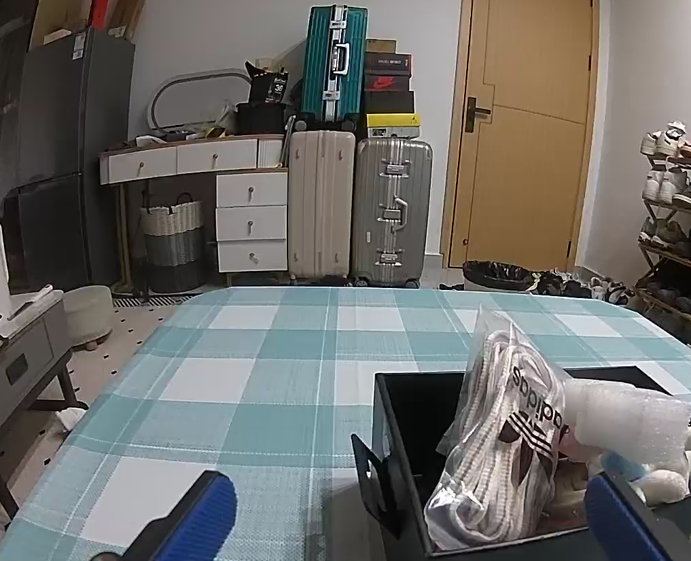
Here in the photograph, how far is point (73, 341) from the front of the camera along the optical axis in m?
1.353

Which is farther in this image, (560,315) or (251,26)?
(251,26)

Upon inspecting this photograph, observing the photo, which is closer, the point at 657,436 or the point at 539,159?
the point at 657,436

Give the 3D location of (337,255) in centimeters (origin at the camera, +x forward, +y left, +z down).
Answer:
(200.1, 4.0, -11.9)

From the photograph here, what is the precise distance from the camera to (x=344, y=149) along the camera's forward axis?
1.856 meters

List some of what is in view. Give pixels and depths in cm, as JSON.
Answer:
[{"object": "teal checked tablecloth", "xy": [251, 390], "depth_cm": 33.4}]

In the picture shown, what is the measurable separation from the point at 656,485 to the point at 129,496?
0.912 feet

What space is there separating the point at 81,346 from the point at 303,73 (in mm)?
1528

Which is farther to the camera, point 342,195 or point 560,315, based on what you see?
point 342,195

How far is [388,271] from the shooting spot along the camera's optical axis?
2.009 m

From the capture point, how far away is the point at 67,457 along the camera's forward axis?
0.233m

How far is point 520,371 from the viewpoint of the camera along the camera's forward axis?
162 mm

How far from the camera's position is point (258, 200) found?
193.5 centimetres

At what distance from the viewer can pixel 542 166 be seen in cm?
229.9

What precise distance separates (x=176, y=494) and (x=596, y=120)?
9.282 feet

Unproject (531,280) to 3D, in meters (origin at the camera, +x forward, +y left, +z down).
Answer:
(1.272, -0.603, -0.012)

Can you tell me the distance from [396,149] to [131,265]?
160.5 cm

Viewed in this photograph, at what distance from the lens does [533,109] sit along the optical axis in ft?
7.208
